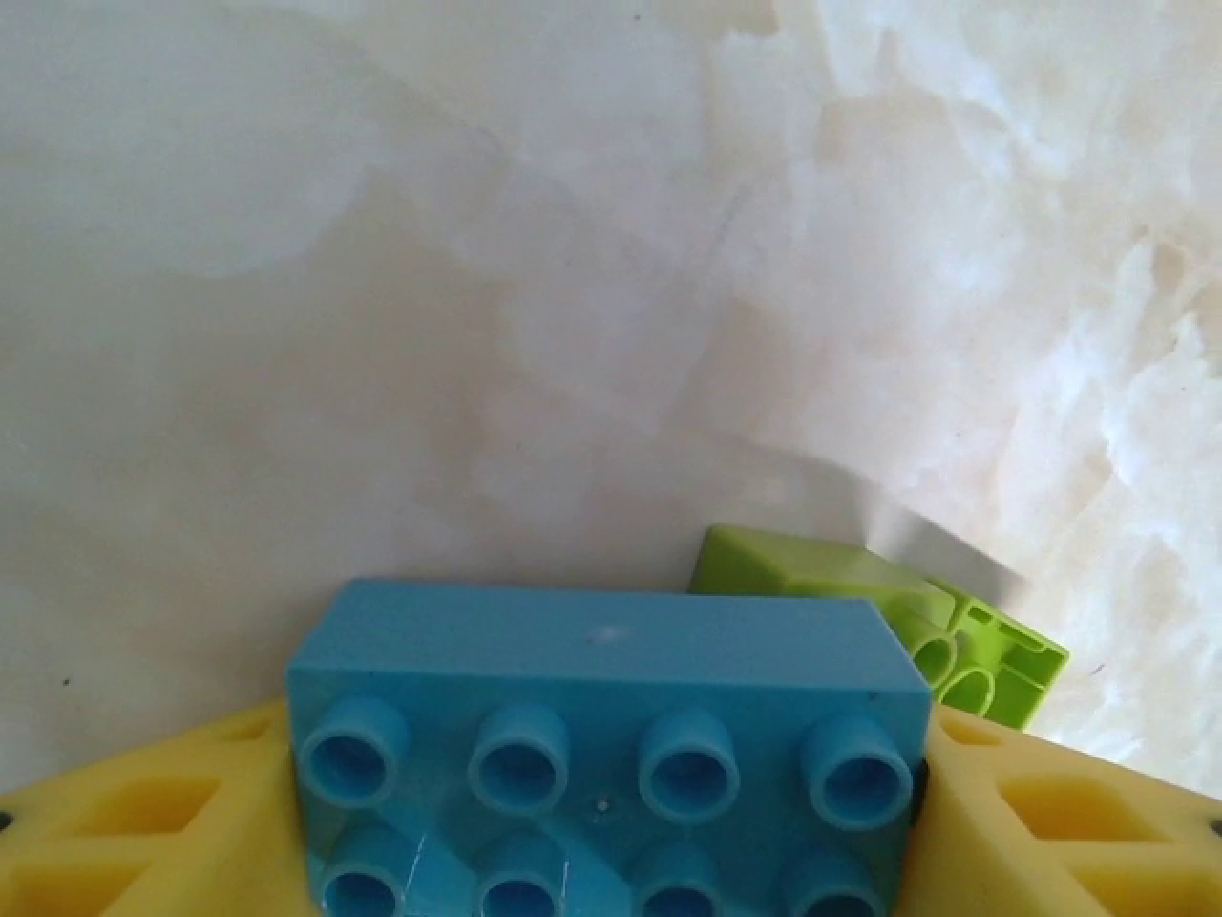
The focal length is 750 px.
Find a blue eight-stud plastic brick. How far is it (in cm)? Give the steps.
Location: (602, 669)
Opposite edges: (294, 747), (927, 747)
Size in the image = 927 − 294 = 633 px
True size ≈ 6.3 cm
Depth = focal length × true size / size in the image = 750 × 6.3 / 633 = 7.5 cm
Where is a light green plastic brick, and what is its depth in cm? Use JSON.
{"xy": [825, 564], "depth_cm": 10.5}
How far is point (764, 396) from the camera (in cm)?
10.6
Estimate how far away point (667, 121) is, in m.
0.090
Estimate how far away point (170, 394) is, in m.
0.078
